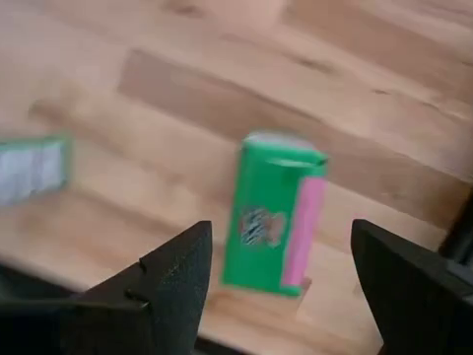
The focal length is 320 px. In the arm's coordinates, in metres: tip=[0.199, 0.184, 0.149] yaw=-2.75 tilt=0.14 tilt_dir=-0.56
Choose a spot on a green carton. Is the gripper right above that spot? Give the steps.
Green carton: at (273, 214)
Going straight down, the gripper lands at: (285, 199)
Offset right in the picture ≈ -0.006 m
Offset up in the picture ≈ -0.007 m
Picture right, in the arm's axes = (cos(yaw), sin(yaw)) = (cos(-2.75), sin(-2.75)) = (-0.924, -0.382)
Picture up, in the arm's axes = (-sin(yaw), cos(yaw)) = (0.382, -0.924)
Move = offset right × picture right + offset up × picture up = -0.006 × (-0.924, -0.382) + (-0.007) × (0.382, -0.924) = (0.003, 0.009) m
Target = tip + move = (0.199, 0.184) + (0.003, 0.009) = (0.202, 0.193) m
Distance to move = √(0.003² + 0.009²) = 0.009 m
Lined up (within 0.02 m)? 0.009 < 0.02, so yes
